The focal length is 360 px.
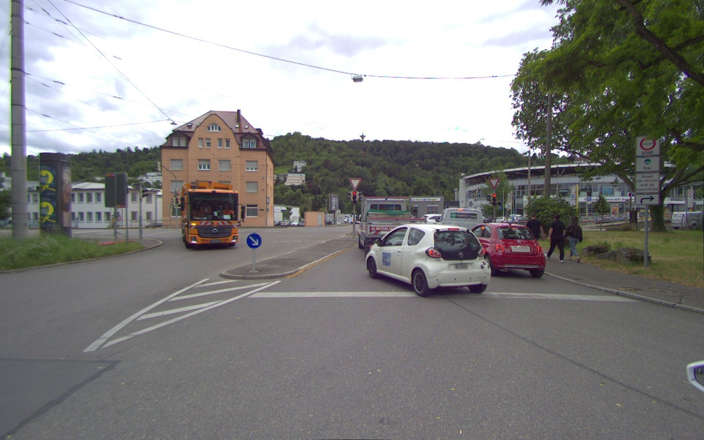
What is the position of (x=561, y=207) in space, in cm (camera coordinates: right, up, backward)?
(1315, 91, -2290)

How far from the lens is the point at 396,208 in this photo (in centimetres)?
1504

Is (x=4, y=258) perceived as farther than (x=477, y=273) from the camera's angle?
Yes

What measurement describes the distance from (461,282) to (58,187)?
939 inches

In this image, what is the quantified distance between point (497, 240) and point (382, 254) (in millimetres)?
3672

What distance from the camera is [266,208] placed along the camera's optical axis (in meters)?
61.6

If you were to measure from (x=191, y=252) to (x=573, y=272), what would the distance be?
1417 centimetres

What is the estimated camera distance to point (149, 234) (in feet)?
82.3

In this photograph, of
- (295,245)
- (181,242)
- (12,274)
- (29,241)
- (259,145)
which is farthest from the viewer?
(259,145)

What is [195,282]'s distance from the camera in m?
8.57

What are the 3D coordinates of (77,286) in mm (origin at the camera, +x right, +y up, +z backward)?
(-6289, -1394, -8201)

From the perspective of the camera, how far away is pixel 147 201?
67912mm

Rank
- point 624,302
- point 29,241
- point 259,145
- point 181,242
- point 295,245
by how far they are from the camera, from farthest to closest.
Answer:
1. point 259,145
2. point 181,242
3. point 295,245
4. point 29,241
5. point 624,302

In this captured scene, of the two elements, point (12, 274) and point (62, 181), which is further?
point (62, 181)

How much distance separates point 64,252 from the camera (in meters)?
13.7

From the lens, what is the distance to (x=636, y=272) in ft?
34.3

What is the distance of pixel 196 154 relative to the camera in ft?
180

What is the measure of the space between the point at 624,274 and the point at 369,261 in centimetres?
759

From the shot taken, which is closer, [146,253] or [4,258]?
[4,258]

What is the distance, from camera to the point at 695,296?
7.75m

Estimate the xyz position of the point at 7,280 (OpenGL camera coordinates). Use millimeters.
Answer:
(-8914, -1434, -9267)

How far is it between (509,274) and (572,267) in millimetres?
2512

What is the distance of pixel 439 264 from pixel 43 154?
23981mm
